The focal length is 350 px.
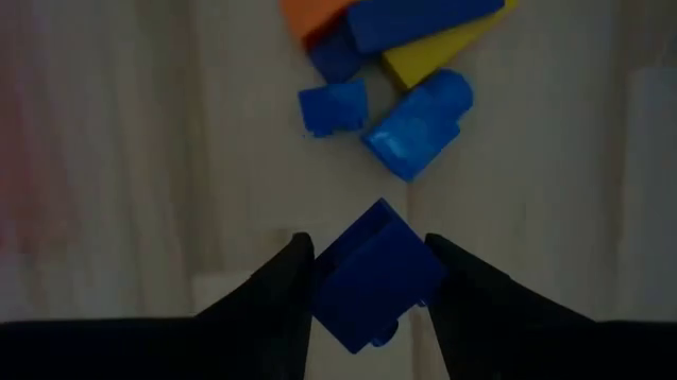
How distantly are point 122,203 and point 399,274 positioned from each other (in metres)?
0.19

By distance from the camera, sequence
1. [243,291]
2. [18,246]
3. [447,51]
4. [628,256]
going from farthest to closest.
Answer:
[628,256], [18,246], [447,51], [243,291]

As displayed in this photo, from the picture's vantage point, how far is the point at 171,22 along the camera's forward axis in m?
0.19

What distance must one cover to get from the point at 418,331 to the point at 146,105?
216mm

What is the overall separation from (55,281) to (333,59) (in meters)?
0.21

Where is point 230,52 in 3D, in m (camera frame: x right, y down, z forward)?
(-0.061, -0.077, 0.193)

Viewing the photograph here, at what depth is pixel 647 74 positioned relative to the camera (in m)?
0.21

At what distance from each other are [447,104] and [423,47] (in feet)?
0.11

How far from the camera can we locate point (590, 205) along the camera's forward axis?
0.22 meters

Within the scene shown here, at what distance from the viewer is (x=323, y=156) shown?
204 millimetres

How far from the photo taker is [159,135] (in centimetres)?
19.8

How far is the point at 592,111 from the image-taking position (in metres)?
0.21

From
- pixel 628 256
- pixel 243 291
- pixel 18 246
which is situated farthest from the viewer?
pixel 628 256

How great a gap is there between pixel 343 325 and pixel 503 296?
38mm

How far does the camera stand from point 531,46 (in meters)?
0.20

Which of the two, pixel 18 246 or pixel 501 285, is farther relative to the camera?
pixel 18 246

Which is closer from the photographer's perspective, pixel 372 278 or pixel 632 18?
pixel 372 278

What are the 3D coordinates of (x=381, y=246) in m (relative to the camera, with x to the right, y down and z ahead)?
(0.010, 0.014, 0.082)

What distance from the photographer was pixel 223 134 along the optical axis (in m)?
0.20

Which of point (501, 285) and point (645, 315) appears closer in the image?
point (501, 285)

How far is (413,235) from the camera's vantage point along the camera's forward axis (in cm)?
8.2

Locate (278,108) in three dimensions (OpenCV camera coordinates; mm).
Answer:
(-34, -47, 199)

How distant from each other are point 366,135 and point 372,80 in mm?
43
